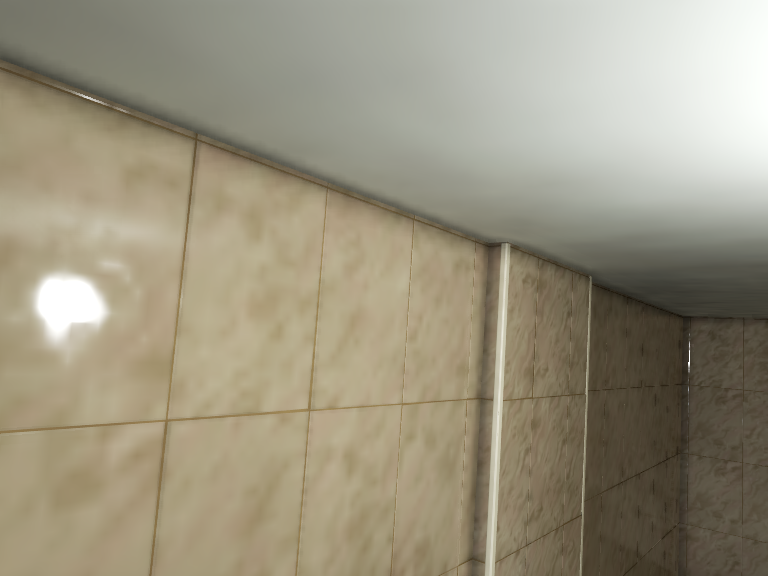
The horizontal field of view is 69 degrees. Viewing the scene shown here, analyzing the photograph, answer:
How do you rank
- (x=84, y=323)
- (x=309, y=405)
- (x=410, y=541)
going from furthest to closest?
(x=410, y=541) → (x=309, y=405) → (x=84, y=323)

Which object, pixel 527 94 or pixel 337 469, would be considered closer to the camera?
pixel 527 94

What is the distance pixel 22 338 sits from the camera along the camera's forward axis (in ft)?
1.559

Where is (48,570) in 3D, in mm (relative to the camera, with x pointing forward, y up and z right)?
(490, -247, -294)

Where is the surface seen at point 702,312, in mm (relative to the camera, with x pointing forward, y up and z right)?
(2297, -101, 1309)

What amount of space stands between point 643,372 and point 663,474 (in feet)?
1.727

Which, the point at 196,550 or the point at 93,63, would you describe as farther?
the point at 196,550

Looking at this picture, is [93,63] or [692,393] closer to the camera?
[93,63]

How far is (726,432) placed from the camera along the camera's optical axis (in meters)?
2.377

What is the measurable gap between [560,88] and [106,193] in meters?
0.419

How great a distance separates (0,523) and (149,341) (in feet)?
0.627

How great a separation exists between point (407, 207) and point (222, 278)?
0.346 metres

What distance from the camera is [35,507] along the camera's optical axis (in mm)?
482

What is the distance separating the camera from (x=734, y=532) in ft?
7.604

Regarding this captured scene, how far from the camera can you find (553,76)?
0.428 m

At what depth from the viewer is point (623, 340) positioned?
1820mm

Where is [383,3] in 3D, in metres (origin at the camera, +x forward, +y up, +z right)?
(0.350, 0.178, 0.000)

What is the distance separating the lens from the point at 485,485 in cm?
105.9

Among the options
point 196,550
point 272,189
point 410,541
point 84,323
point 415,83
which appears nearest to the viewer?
point 415,83

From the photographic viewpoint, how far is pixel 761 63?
0.389 metres

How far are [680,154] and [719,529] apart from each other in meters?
2.394

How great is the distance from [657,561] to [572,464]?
3.844 ft

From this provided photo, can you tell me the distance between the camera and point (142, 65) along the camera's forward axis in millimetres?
457
